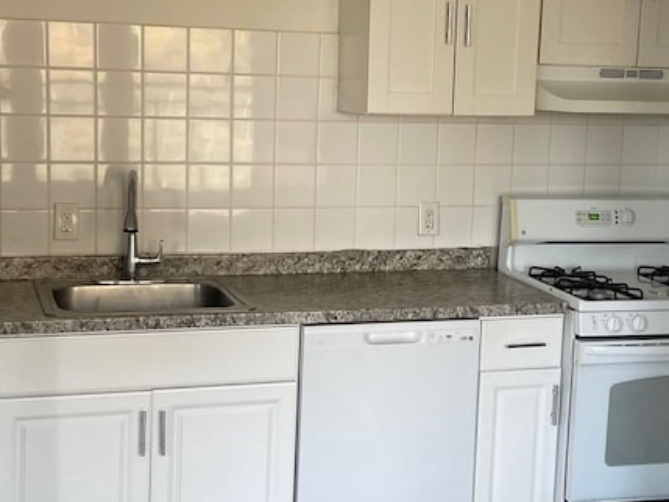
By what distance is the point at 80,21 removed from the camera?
12.2 ft

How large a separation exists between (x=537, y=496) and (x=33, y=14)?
2.20m

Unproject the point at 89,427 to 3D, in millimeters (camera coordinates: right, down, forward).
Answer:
(-684, 495, 3327)

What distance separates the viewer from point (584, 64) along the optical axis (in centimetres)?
400

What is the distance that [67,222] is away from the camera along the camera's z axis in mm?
3790

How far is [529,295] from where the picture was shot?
152 inches

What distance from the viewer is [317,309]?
11.6 ft

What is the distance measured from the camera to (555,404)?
12.5 ft

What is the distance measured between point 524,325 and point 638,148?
3.53 ft

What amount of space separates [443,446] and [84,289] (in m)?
1.23

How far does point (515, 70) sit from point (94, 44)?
136 centimetres

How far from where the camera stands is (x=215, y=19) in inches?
153

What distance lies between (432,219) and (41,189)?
135cm

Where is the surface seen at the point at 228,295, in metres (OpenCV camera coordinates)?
(-0.33, 0.14, 3.70)

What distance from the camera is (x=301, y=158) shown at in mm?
4036

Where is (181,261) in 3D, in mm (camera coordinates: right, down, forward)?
(-503, 33, 3919)

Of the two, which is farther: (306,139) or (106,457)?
(306,139)

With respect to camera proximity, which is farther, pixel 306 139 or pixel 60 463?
pixel 306 139

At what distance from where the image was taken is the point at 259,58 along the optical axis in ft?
12.9

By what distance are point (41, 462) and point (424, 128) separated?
1.74m

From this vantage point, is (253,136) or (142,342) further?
(253,136)
